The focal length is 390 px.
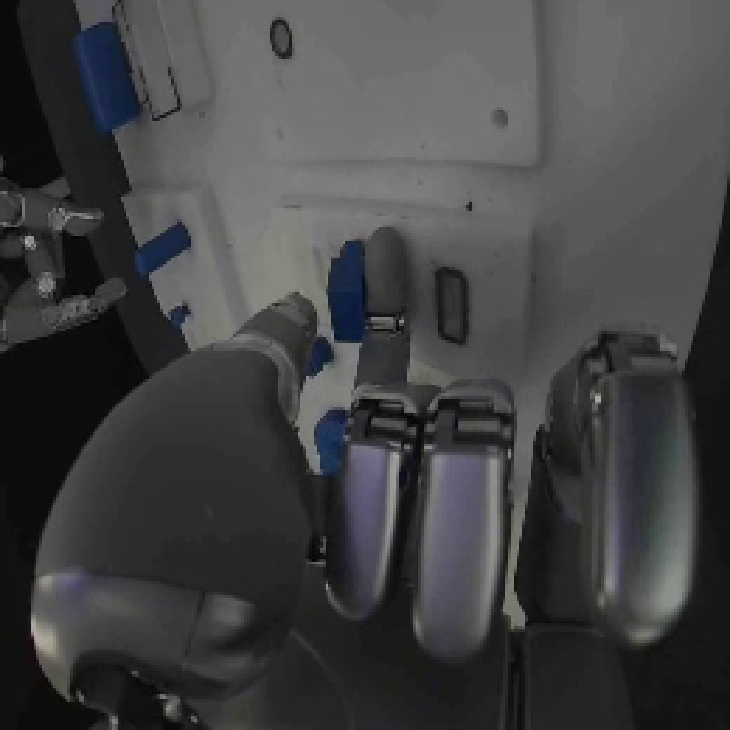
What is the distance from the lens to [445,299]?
133 mm

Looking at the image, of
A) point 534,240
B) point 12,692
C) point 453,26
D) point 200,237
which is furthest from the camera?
point 12,692

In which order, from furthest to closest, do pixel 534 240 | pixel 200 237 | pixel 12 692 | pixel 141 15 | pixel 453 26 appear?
pixel 12 692, pixel 200 237, pixel 141 15, pixel 534 240, pixel 453 26

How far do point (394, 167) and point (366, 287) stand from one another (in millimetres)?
37

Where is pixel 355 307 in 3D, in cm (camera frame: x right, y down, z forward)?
(-0.3, -1.5, 12.8)

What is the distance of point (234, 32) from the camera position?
141mm

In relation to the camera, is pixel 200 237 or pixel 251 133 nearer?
pixel 251 133

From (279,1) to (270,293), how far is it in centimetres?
13.2

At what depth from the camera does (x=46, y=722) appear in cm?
76.0

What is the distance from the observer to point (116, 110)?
198 millimetres

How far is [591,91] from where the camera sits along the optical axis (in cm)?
8.2

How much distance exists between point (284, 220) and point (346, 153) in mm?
50

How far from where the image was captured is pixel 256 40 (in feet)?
0.41

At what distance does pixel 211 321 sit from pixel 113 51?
17.0cm

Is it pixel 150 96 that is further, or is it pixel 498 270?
pixel 150 96

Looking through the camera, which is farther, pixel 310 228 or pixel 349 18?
pixel 310 228

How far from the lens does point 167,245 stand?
0.22m

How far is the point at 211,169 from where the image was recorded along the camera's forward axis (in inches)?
7.93

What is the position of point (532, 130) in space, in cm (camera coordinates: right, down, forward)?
(4.5, -4.8, 8.9)

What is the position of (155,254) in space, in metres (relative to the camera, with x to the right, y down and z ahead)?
(-0.131, -0.056, 0.214)

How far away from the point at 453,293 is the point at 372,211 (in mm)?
38

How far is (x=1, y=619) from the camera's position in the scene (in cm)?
80.0

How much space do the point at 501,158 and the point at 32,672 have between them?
62.93 inches
